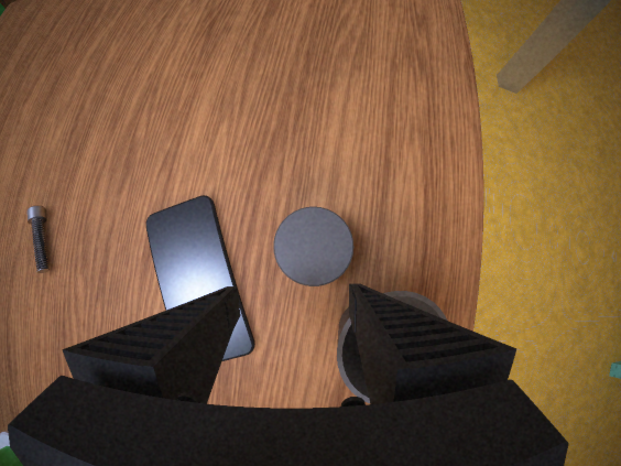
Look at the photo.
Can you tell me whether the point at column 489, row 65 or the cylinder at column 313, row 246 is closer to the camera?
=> The cylinder at column 313, row 246 is in front.
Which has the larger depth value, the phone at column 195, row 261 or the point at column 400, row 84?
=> I think the point at column 400, row 84.
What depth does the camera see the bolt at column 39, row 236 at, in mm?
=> I'd say 239 millimetres.
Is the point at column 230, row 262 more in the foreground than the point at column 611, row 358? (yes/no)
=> Yes
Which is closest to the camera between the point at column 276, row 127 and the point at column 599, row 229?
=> The point at column 276, row 127 is nearer.
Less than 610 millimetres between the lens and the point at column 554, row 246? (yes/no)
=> No
